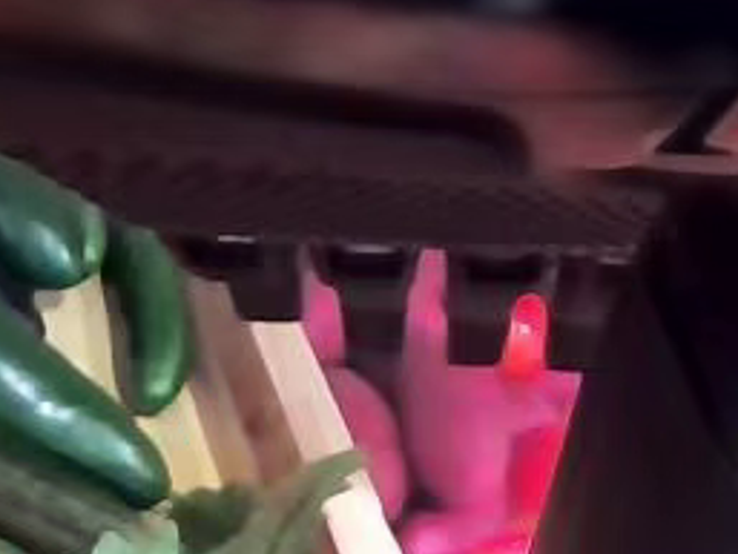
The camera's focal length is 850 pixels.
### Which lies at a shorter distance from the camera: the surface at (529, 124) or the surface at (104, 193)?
surface at (529, 124)

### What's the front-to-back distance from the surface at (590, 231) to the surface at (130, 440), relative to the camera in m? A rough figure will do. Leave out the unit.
0.25

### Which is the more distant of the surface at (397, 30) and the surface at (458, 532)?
surface at (458, 532)

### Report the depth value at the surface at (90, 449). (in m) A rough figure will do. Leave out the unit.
0.32

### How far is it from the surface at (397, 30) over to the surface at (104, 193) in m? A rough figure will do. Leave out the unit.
0.04

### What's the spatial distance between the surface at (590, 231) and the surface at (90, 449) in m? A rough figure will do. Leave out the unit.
0.28

